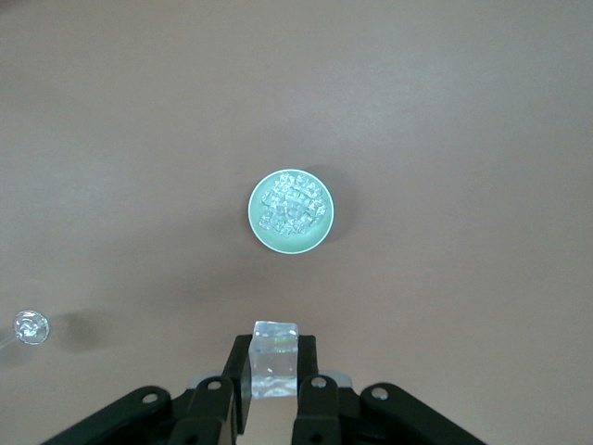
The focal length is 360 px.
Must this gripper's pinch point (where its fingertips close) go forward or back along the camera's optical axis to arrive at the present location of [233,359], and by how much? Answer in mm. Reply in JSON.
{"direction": "back", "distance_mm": 28}

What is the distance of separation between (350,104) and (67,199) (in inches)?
20.70

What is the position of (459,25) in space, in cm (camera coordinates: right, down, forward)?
(24.7, -30.6, 54.7)

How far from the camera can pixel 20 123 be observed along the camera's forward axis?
0.62m

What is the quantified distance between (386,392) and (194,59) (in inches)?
23.73

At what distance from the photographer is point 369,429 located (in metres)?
0.11

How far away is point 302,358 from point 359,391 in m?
0.62

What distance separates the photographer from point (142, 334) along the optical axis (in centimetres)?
68.3

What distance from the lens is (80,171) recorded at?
627 millimetres

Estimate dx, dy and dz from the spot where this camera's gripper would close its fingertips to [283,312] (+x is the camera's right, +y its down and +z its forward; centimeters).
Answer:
(-1.6, 10.3, 49.3)

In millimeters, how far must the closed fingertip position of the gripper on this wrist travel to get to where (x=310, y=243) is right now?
428

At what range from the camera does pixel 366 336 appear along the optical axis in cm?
65.7

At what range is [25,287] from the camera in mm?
677

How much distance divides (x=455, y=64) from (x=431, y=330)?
45.3 centimetres

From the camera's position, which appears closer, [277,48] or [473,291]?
[277,48]

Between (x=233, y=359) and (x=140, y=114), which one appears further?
(x=140, y=114)

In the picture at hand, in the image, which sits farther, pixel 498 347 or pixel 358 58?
pixel 498 347

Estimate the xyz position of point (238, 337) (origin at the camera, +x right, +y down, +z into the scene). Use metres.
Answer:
(-0.026, 0.049, 0.153)

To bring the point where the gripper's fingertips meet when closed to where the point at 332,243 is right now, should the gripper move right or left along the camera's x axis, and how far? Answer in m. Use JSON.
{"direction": "right", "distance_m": 0.069}

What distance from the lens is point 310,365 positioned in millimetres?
130

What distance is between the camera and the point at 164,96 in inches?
23.40

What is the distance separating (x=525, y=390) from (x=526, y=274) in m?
0.23

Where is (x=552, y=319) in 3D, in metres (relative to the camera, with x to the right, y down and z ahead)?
(0.451, 0.169, 0.630)

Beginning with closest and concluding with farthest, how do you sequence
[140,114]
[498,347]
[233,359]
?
[233,359] < [140,114] < [498,347]

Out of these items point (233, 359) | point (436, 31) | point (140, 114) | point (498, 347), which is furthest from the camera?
point (498, 347)

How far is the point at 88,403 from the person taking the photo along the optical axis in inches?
28.40

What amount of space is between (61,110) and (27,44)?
113 mm
